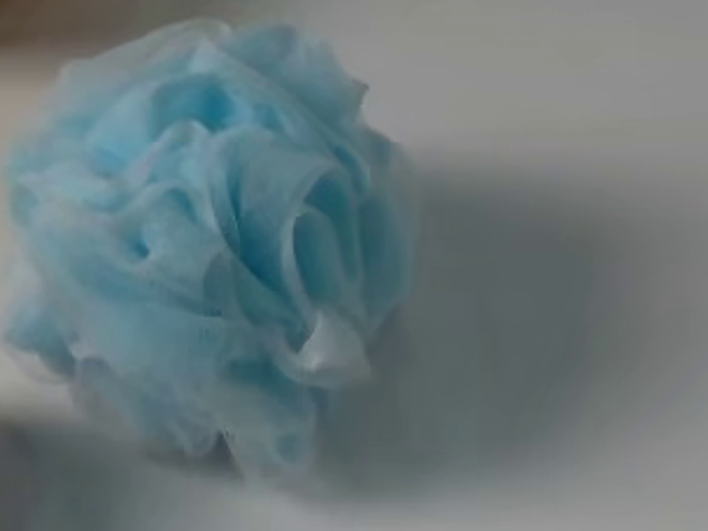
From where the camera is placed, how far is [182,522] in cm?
45.1

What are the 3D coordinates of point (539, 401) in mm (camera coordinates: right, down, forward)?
(62, 45, 475)

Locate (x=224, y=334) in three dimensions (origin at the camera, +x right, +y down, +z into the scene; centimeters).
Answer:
(-3.7, 2.0, 40.8)

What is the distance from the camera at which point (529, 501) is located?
45.1 centimetres

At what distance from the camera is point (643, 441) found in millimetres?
464

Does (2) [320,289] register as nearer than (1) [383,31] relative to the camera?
Yes

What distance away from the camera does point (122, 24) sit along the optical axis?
2.032 ft

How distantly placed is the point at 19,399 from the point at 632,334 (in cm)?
21.2

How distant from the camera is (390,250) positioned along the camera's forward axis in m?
0.432

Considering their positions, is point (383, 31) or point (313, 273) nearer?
point (313, 273)

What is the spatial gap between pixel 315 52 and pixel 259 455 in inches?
5.08

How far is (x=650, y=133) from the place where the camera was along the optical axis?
0.555 metres

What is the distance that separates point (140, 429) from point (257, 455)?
0.128 ft

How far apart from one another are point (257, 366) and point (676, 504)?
0.459 feet

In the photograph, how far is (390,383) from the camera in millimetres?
482

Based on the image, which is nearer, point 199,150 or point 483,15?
point 199,150

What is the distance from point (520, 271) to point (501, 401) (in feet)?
0.188

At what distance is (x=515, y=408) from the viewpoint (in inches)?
18.65

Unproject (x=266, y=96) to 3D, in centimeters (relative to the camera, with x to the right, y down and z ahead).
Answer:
(-2.7, -5.1, 43.1)

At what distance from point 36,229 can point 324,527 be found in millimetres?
130

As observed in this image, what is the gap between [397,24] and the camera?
60.6 cm
